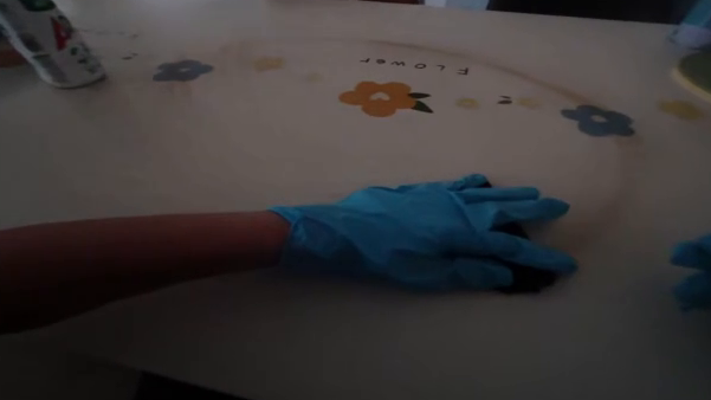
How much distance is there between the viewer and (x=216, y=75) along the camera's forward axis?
478 mm

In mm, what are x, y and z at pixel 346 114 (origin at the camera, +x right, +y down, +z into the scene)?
(-10, -130, 410)

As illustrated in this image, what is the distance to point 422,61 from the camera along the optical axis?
489 millimetres

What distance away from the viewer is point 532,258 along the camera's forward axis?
26.3cm

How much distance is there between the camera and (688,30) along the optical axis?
0.50m

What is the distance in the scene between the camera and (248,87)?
1.491 ft

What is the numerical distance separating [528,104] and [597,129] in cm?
8.3

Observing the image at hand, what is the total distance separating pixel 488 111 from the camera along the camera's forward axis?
1.332 feet

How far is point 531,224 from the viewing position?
0.29 meters

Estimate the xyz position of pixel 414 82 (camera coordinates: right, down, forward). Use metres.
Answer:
(0.078, -0.204, 0.452)

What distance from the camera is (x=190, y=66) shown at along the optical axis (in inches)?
19.49

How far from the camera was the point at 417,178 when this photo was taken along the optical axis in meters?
0.33

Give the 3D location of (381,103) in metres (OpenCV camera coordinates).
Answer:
(0.032, -0.154, 0.423)
